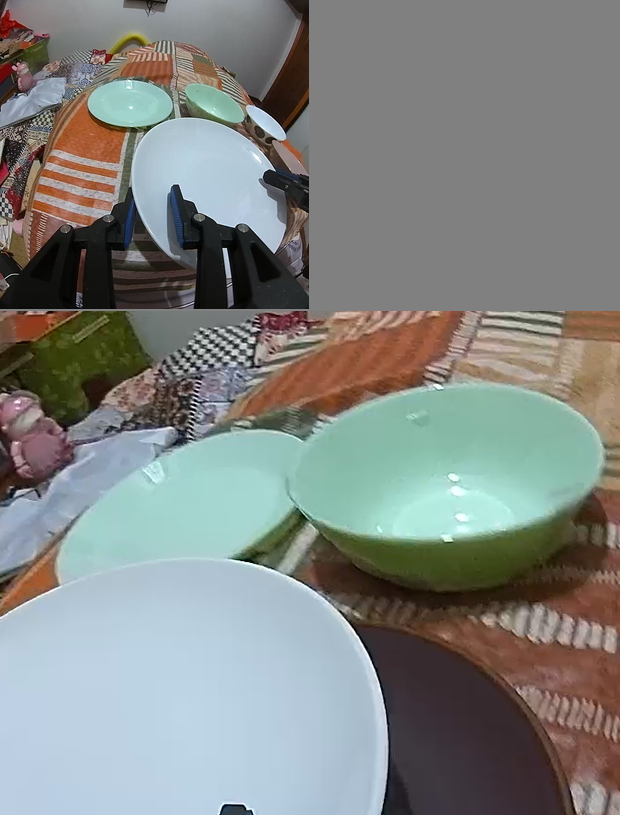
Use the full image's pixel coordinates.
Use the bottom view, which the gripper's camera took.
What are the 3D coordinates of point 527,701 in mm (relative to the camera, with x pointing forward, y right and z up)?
(182, 75, -45)

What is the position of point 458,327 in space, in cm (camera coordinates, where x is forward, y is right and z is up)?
(51.0, 13.9, 23.1)

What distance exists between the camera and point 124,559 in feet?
1.189

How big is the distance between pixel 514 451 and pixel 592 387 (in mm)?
180

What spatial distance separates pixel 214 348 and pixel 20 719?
103.9cm

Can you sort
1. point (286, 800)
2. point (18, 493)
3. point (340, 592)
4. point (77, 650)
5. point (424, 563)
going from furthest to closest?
point (18, 493), point (340, 592), point (424, 563), point (77, 650), point (286, 800)

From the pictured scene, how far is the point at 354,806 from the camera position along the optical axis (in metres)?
0.113

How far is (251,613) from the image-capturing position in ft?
0.568

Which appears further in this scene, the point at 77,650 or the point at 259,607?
the point at 77,650

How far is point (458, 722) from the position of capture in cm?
17.0

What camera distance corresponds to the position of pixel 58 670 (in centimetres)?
19.2

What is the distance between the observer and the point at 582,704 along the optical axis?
0.176m

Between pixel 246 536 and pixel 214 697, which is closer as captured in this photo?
pixel 214 697

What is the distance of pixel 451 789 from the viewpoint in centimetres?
15.3

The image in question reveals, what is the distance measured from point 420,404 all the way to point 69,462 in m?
0.909

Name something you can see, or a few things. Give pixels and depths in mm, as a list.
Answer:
- brown plate [469,814]: 144 mm
- shared white plate [127,776]: 156 mm

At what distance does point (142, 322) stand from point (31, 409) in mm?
941

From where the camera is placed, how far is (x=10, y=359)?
56.42 inches
